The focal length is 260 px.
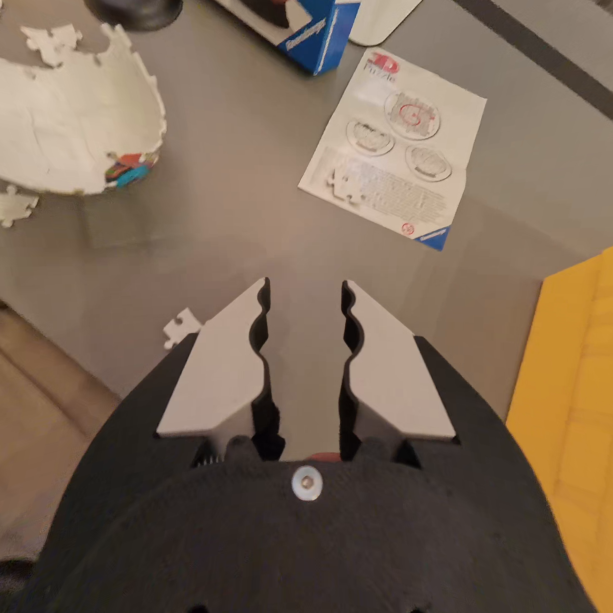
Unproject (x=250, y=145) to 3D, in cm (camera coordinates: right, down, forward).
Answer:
(-5.3, -15.1, 24.1)

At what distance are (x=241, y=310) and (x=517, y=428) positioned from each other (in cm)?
23.5

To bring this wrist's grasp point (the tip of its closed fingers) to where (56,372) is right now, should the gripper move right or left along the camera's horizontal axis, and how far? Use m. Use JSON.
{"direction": "left", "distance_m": 0.195}

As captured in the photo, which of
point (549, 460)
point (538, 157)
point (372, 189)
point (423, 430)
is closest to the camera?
point (423, 430)

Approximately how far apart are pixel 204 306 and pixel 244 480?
6.83 inches

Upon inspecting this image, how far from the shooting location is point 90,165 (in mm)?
199

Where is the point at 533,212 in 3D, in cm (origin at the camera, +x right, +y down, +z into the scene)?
(23.4, -9.7, 26.5)

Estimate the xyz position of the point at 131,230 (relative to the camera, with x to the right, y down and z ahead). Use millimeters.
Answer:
(-143, -63, 211)

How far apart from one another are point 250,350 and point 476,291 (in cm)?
23.4

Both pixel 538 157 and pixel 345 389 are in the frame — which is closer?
pixel 345 389

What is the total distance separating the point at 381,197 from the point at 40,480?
13.32 inches

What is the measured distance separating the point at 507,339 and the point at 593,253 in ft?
0.470

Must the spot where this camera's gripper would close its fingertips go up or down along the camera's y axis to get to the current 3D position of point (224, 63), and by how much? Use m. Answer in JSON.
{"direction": "up", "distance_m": 0.228}

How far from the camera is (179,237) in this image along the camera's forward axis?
0.215 metres

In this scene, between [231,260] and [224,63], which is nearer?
[231,260]

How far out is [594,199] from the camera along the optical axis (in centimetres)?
27.8

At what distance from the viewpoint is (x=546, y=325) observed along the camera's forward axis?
8.63 inches

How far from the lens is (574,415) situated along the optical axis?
0.167m

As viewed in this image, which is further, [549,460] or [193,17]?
[193,17]

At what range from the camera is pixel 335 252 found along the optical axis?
0.229m

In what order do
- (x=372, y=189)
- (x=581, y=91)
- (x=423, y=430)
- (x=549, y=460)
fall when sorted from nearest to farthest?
(x=423, y=430)
(x=549, y=460)
(x=372, y=189)
(x=581, y=91)

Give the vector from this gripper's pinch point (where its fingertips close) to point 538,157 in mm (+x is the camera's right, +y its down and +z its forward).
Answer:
(254, -148, 129)

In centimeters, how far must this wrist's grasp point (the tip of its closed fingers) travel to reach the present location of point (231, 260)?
9.3

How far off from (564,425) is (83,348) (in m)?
0.337

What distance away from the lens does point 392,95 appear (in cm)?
27.4

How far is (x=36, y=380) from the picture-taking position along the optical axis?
19.4 cm

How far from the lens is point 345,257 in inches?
9.03
